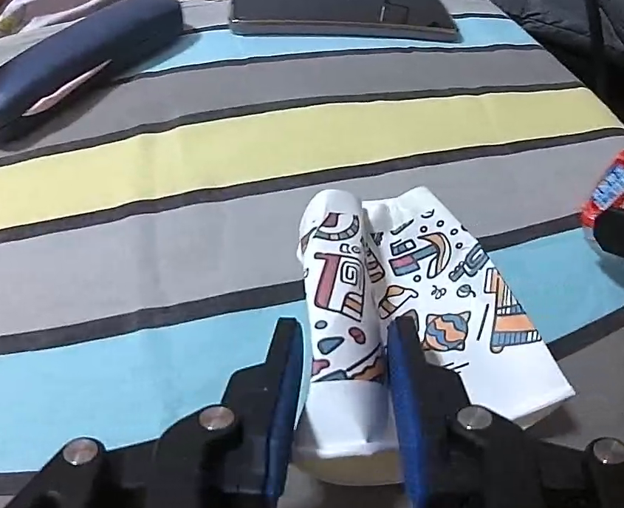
Say the depth of the striped tablecloth @ (55, 221). Use centimeters. A rough figure will do.
About 17 cm.
The dark tablet @ (343, 7) or the plastic cup @ (619, 188): which one is farther away from the camera?
The dark tablet.
Point (215, 180) — depth in centimeters? A rough figure will do.
About 19 cm.
Farther one, point (363, 456) or point (589, 256)?
Point (589, 256).
